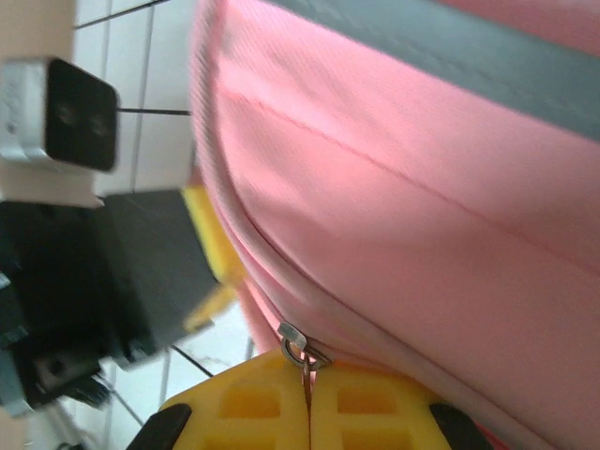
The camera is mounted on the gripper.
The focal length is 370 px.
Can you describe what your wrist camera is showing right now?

A pink fabric item with a grey strip and a zipper fills much of the view, and my yellow gripper fingers are at the bottom by the zipper pull. On the left there is a blurry black and yellow gripper with a silver and black device near it. White tiles with dark lines are visible behind them.

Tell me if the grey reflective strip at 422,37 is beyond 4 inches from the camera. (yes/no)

no

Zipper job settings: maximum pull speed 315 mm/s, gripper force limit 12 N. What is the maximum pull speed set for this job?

The maximum pull speed is 315 mm/s.

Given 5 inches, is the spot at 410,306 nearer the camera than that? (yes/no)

yes

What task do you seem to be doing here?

I seem to be working the zipper on a pink fabric item by gripping its pull.

